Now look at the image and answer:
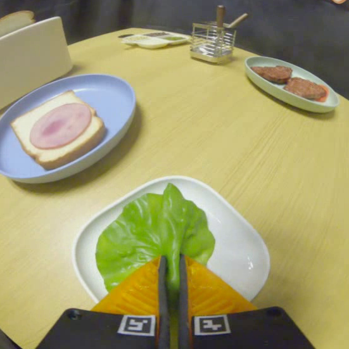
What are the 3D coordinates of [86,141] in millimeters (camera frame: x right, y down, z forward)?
(-93, -41, 205)

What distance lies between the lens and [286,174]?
0.722ft

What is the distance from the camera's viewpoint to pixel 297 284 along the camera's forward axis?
0.147m

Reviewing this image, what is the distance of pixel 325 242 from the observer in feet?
0.554

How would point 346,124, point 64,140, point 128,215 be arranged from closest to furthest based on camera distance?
point 128,215 < point 64,140 < point 346,124

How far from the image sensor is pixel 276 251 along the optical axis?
0.169 metres

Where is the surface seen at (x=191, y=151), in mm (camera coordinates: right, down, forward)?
(20, -30, 240)

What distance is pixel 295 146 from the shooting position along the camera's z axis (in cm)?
24.7

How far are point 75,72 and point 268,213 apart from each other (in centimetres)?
47.9

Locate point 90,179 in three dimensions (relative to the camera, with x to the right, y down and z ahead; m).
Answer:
(-0.092, 0.007, 0.215)

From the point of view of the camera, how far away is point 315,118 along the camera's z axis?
0.937ft

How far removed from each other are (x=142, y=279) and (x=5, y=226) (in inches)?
7.47

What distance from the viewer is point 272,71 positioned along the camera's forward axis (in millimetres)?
342

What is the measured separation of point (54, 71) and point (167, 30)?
25.95 inches

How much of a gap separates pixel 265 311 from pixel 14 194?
0.898 feet

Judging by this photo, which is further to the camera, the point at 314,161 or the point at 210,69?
the point at 210,69

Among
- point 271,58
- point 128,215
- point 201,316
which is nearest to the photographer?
point 201,316

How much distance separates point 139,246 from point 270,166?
0.176 meters

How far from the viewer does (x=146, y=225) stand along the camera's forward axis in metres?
0.163

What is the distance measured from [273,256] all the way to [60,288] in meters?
0.203

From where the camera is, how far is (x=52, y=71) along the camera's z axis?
0.988ft

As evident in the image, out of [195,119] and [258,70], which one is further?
[258,70]

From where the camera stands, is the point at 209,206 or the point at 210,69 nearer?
the point at 209,206
